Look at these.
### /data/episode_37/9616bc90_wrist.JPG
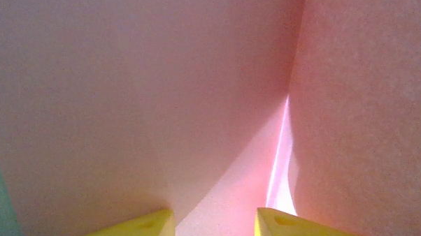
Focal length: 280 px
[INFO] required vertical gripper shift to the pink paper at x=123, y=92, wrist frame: 5 centimetres up.
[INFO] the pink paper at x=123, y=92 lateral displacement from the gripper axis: 2 centimetres to the left.
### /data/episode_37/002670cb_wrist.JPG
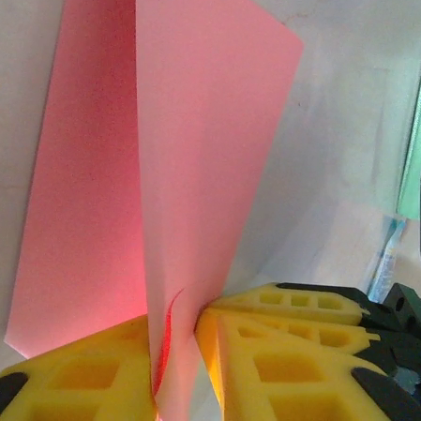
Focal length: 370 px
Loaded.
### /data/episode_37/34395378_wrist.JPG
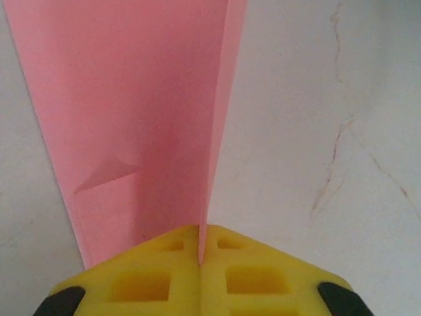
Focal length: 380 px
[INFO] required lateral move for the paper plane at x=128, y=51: Left.
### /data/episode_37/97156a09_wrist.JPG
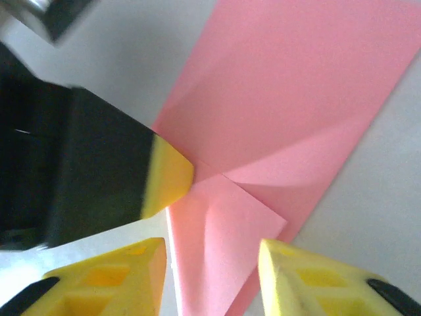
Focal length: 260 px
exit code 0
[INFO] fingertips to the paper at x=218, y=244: 4 centimetres.
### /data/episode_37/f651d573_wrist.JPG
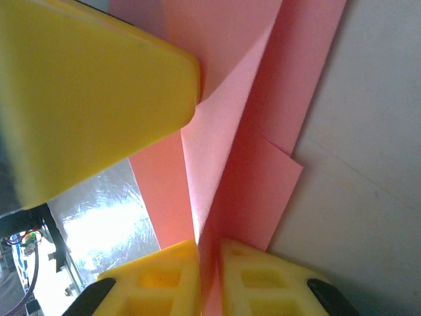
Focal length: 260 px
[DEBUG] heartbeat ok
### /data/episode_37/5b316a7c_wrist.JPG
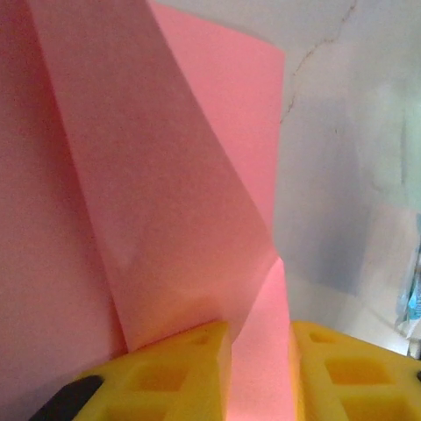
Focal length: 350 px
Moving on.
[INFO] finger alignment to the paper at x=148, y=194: 2 centimetres to the left / 4 centimetres up.
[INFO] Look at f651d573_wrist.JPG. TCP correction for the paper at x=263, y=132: 1 centimetre to the right / 5 centimetres up.
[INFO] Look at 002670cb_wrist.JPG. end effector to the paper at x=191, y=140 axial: 4 centimetres.
